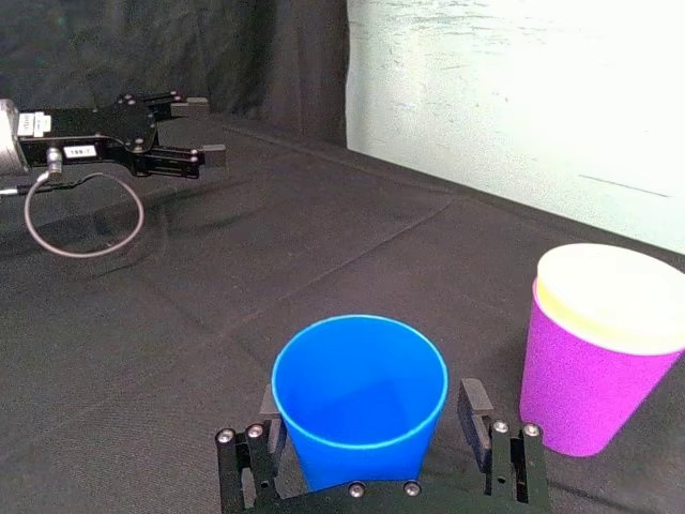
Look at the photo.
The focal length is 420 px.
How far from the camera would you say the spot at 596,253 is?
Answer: 19.8 cm
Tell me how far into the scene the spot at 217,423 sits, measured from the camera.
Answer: 23.2 cm
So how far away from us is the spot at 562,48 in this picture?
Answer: 60.3 cm
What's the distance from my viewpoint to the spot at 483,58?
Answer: 69.6 cm
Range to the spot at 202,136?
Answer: 70.2 cm
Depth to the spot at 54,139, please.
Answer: 32.1 cm
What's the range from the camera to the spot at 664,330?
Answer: 15.4 cm
